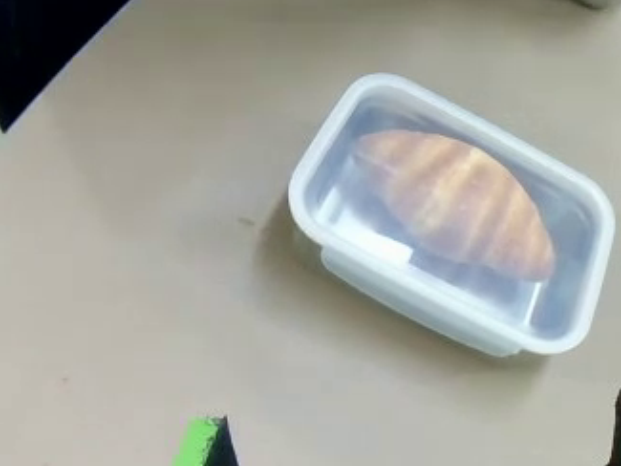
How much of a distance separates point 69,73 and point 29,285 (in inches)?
6.22

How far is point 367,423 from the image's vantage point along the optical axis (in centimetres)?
38.7

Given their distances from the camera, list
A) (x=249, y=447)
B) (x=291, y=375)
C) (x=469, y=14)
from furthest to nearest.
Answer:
(x=469, y=14) > (x=291, y=375) > (x=249, y=447)

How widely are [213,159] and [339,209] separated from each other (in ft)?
0.30

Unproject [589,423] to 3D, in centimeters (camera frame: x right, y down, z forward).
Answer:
(17.7, 12.4, 41.0)

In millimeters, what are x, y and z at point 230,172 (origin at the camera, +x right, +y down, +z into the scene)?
(-53, -39, 448)

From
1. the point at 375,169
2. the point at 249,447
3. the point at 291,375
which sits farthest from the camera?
the point at 375,169

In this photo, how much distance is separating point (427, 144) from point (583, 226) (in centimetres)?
11.5

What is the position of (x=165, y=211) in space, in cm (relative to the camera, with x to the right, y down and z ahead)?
(-9.1, -1.3, 42.7)

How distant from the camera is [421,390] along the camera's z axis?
40.2 centimetres

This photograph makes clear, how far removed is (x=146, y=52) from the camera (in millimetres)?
480

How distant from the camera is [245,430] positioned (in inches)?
14.68

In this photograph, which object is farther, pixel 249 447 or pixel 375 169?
pixel 375 169

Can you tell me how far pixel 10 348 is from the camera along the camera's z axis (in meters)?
0.37

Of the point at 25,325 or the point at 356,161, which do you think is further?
the point at 356,161

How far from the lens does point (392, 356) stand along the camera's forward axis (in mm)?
409

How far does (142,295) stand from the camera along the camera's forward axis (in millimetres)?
399

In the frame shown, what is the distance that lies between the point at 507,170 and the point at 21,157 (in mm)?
311

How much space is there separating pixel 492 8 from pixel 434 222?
26.3cm

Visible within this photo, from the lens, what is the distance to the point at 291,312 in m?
0.41

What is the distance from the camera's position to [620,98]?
555mm

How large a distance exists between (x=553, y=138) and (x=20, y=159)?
0.39m

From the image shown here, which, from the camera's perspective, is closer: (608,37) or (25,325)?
(25,325)
